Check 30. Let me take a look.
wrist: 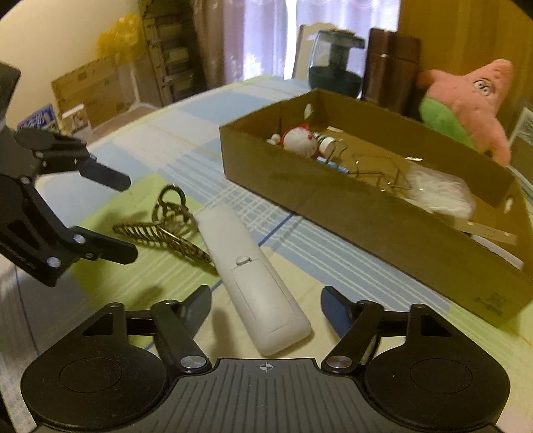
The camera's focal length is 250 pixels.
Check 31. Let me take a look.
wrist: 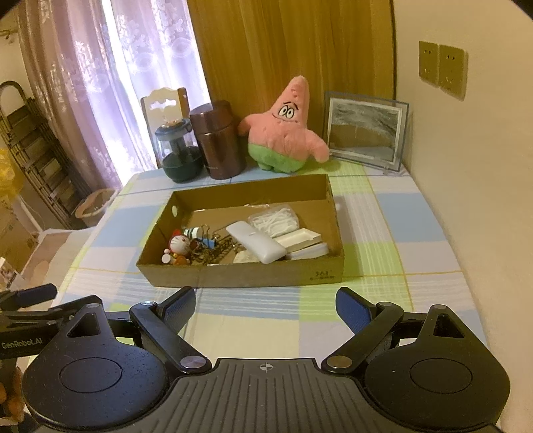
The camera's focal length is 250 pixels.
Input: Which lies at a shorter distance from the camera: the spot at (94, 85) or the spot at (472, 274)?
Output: spot at (472, 274)
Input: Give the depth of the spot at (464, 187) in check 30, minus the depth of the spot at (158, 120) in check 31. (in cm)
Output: -101
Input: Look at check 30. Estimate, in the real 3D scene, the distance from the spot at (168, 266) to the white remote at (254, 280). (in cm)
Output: 8
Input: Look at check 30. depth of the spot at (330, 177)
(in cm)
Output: 18
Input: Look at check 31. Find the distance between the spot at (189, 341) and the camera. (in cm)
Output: 34
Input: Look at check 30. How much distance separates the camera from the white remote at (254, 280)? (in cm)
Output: 17
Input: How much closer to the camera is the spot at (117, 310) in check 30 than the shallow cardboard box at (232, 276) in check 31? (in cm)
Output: 30
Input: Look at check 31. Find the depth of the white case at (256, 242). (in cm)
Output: 37
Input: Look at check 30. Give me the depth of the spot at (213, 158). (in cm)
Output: 30
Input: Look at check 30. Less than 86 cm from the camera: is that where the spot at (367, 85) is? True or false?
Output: True
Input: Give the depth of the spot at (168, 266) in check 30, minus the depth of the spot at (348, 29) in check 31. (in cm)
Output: -24
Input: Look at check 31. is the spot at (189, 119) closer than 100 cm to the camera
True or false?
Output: True
